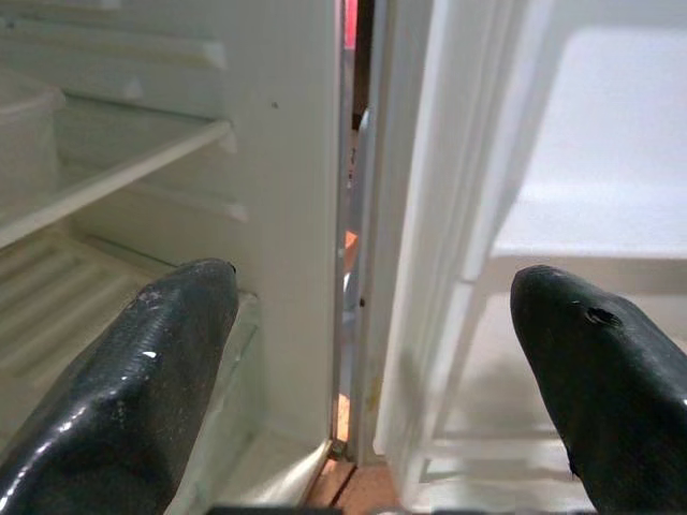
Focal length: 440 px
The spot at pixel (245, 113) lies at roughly 32.9 centimetres from the camera.
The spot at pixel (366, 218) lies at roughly 34.5 centimetres from the camera.
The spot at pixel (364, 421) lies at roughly 50.3 centimetres from the camera.
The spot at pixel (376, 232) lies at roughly 34.6 centimetres from the camera.
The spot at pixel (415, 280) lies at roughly 32.2 centimetres from the camera.
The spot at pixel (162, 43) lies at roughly 31.7 centimetres from the camera.
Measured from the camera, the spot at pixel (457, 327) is 29.2 centimetres away.
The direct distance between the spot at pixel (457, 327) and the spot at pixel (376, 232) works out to 10.1 centimetres.
